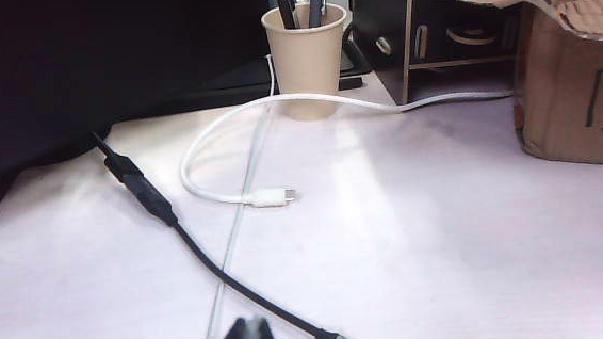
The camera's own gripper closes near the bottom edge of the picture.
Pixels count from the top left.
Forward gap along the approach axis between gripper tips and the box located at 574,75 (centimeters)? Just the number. 25.0
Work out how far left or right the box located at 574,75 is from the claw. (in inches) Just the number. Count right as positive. 7.6
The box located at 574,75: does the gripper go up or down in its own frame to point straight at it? down
